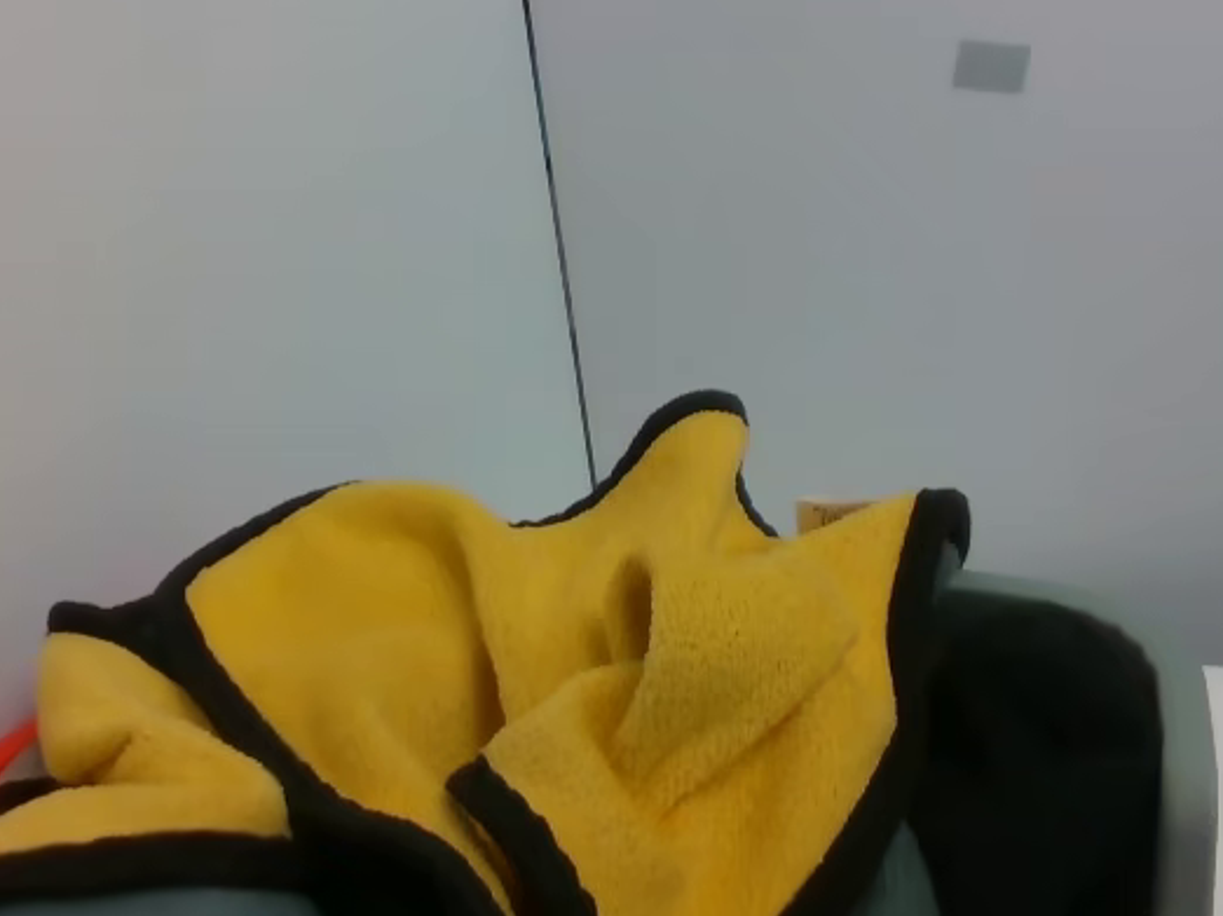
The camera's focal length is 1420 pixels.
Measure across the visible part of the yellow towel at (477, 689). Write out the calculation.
Physical size ≈ 17.2 cm
Opposite edges: (158, 590), (898, 820)
Size in the image = √((898 − 158)² + (820 − 590)²) = 775 px
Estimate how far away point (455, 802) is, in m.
0.273
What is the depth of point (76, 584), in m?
0.395
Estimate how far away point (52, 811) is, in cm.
26.1
